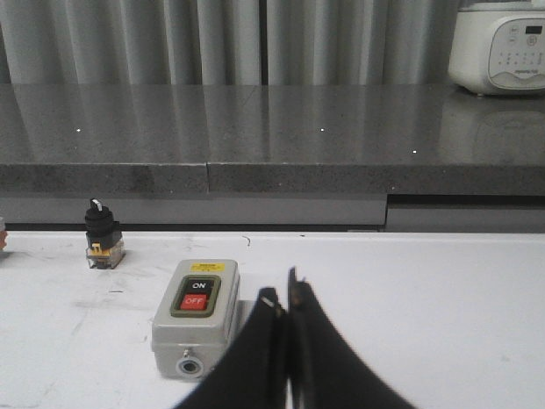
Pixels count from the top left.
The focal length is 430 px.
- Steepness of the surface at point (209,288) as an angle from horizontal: 2 deg
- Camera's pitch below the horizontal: 24 deg
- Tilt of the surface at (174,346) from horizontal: 85 deg
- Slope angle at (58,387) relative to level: 0 deg
